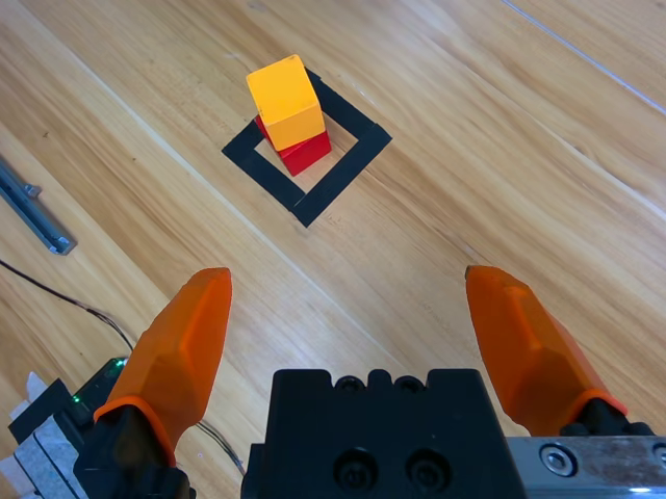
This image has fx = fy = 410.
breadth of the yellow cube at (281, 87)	38 mm
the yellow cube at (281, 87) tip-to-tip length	54 mm
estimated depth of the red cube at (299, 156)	314 mm
